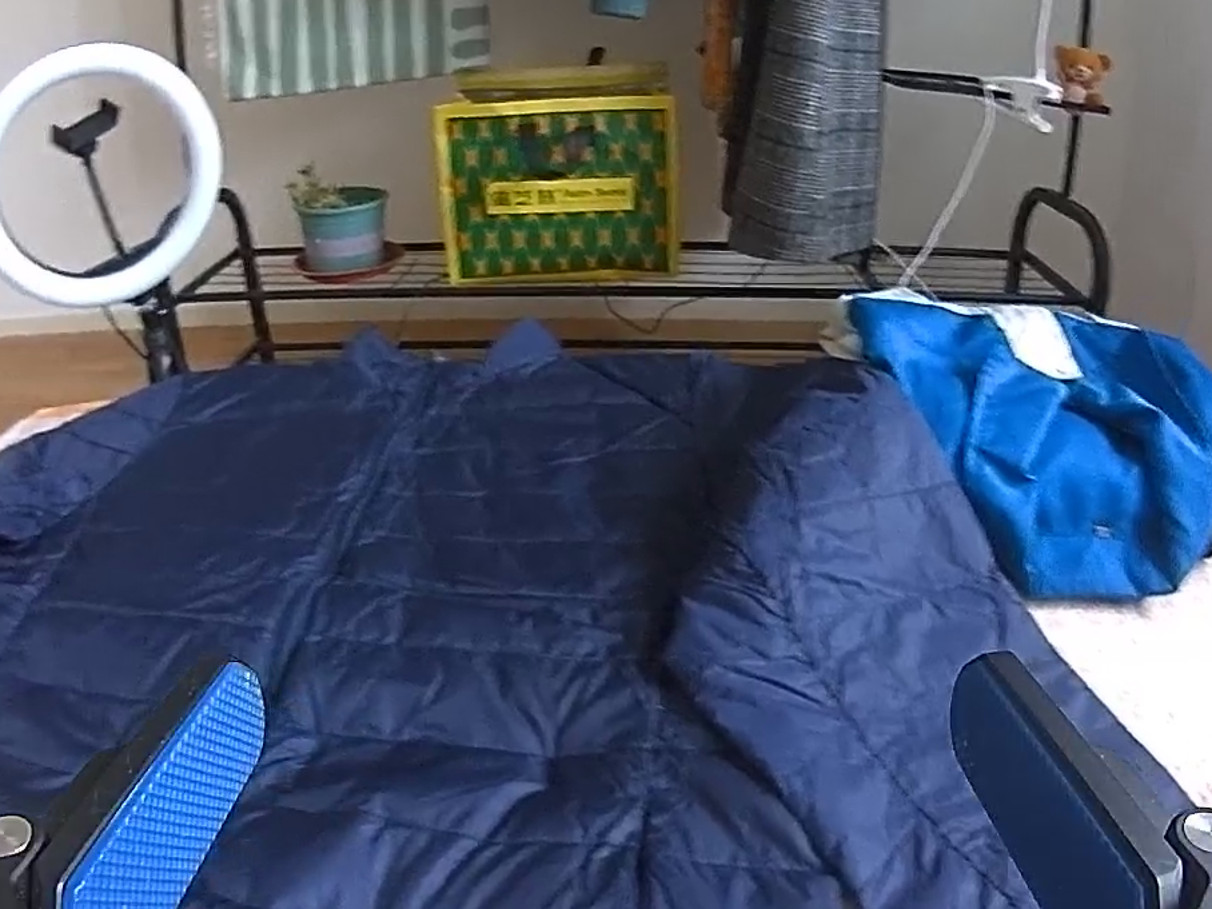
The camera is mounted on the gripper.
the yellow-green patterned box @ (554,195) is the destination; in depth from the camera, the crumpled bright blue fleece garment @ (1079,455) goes farther
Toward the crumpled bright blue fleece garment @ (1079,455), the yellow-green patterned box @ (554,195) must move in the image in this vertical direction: down.
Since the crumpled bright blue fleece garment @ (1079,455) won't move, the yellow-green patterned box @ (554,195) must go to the right in the image to meet it.
